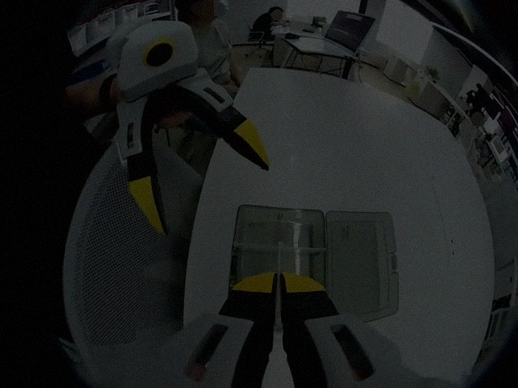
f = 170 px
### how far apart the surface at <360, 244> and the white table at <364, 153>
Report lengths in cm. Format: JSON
{"answer_cm": 23.2}

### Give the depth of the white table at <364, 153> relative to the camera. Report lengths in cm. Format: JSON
{"answer_cm": 35.0}

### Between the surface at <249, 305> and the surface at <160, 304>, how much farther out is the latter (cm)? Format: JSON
{"answer_cm": 12.3}

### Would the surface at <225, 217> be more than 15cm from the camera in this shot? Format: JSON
{"answer": true}

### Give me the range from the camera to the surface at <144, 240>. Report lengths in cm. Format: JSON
{"answer_cm": 18.9}

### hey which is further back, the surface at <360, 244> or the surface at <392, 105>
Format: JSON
{"answer": "surface at <392, 105>"}

